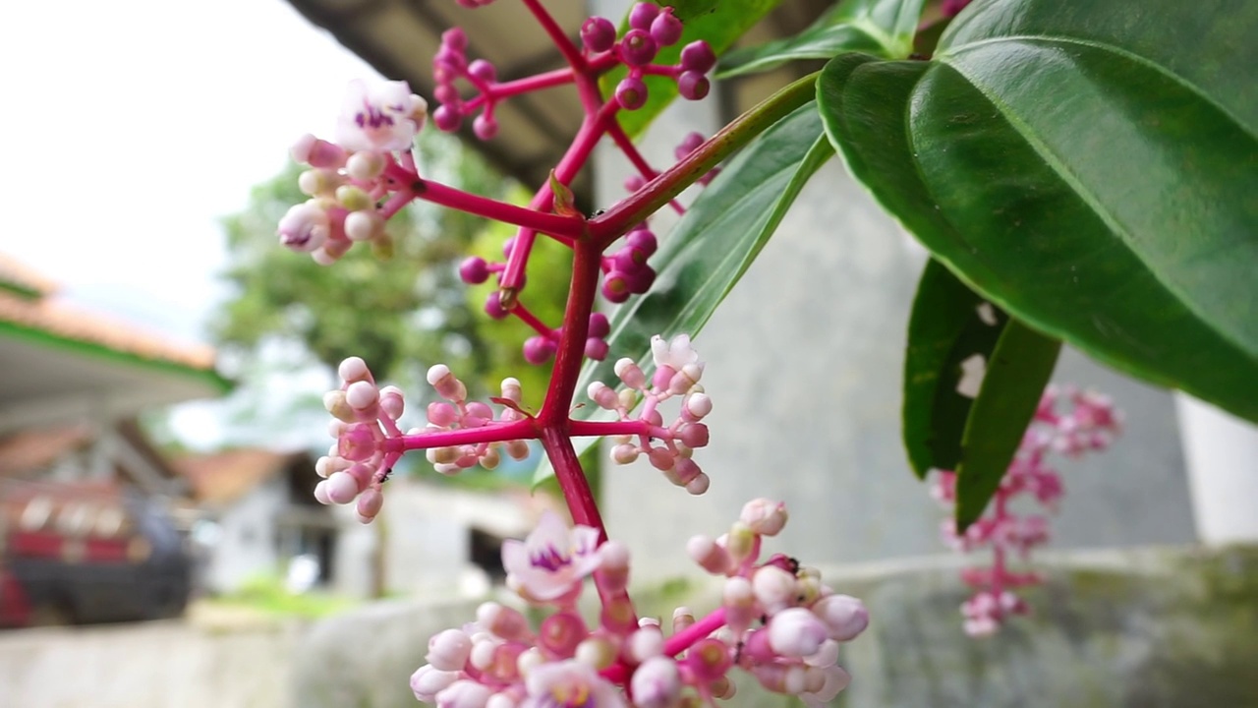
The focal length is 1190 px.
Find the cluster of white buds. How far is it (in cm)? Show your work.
Pixel: (641, 650)
Edge pixels: (429, 650), (867, 613)
Size in the image = sqrt((867 - 429)^2 + (650 - 613)^2) = 440 px
True size: about 6.0 cm
Distance from the camera = focal length * true size / size in the image = 1190 * 6.0 / 440 = 16.2 cm
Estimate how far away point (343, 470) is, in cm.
17.9
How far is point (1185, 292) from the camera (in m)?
0.161
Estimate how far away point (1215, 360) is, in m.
0.157
